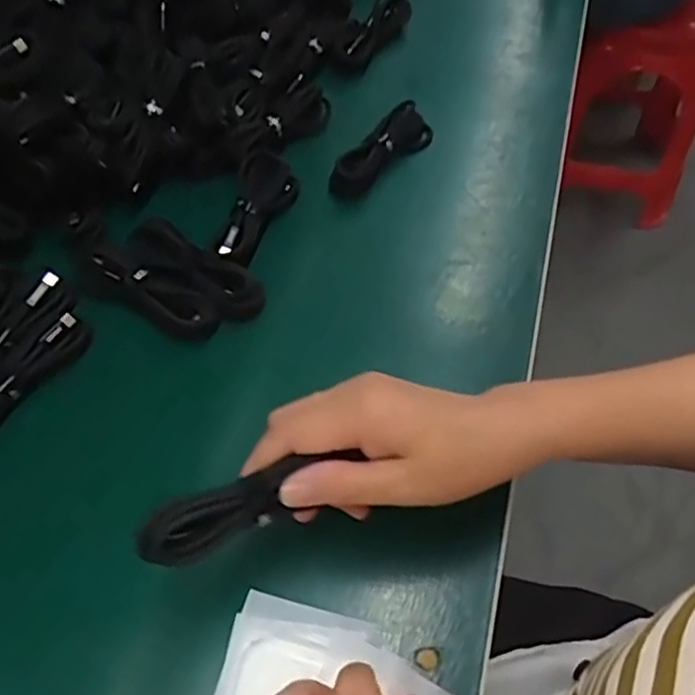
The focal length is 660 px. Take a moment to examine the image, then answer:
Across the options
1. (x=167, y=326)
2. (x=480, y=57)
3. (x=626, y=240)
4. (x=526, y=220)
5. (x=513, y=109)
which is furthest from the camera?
(x=626, y=240)

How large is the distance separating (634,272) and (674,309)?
156 millimetres

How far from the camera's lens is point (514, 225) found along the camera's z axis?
1.615 ft

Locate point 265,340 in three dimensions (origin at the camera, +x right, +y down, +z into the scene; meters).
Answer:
(-0.082, -0.007, 0.658)

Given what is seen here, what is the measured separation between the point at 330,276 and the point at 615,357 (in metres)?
1.437

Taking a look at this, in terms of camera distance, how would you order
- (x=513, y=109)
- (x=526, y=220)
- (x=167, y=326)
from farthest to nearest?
(x=513, y=109) > (x=526, y=220) > (x=167, y=326)

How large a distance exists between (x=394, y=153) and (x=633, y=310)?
148.5 centimetres

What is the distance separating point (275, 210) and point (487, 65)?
27.1cm

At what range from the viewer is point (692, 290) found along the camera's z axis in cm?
176.8

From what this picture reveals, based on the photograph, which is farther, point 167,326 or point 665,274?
point 665,274

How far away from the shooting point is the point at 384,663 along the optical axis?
1.018ft

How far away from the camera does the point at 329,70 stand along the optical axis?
58.8cm

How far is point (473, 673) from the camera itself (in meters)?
0.323

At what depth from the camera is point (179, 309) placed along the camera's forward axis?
44.3cm

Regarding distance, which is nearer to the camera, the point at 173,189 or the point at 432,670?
the point at 432,670

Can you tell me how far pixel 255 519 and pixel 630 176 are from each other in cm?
144.7

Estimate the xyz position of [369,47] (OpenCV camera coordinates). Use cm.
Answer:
(2.0, -27.5, 60.3)

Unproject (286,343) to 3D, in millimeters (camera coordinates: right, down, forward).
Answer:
(-61, -4, 656)

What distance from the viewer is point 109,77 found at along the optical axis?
0.499m

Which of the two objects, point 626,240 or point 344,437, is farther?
point 626,240

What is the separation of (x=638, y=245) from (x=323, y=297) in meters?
1.347

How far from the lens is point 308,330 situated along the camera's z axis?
0.644 metres

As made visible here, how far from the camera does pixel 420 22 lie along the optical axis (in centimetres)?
64.9
